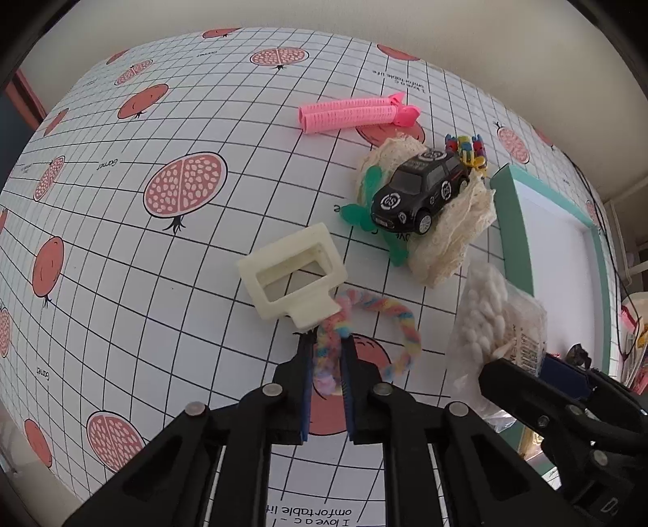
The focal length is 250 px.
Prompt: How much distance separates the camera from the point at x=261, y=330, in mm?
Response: 157 mm

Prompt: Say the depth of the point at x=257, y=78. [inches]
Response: 8 in

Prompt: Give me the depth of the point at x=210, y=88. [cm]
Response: 20 cm

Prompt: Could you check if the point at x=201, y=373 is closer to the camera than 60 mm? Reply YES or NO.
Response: NO

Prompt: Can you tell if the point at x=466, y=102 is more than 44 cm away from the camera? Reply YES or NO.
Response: NO

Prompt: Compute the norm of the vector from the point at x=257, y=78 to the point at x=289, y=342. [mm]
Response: 286 mm

